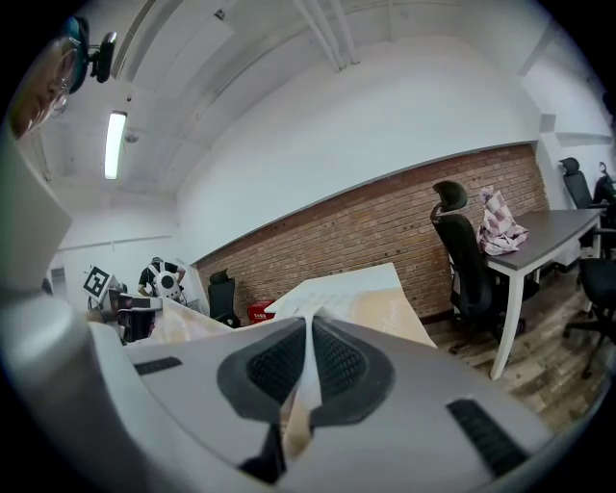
(1) What's the camera depth reading for point x=382, y=137, in metres? Reply in plain English.
Solution: Approximately 0.98 metres.
(2) Can you estimate how far point x=374, y=230 is from point x=227, y=308, in metres? Reply in plain English.
Solution: ~1.91 metres
(3) Let me check the distance from point x=424, y=167 to point x=286, y=211. Measure in metres. Reply in plain English.
Solution: My estimate is 1.36 metres.
(4) Let me know whether point x=218, y=185 is farther from the camera than 4 metres.
Solution: no
(5) Distance of point x=218, y=185 relative to point x=305, y=287, in metres? Reply in plain English.
Solution: ~1.91 metres
(6) Quick one: point x=374, y=230 or point x=286, y=211, which is farther out from the camera? Reply in plain English.
Solution: Point x=286, y=211 is deeper.
(7) what is distance of point x=424, y=167 to the camera
Measure in metres. Reply in plain English.
Solution: Somewhere near 0.98 metres.
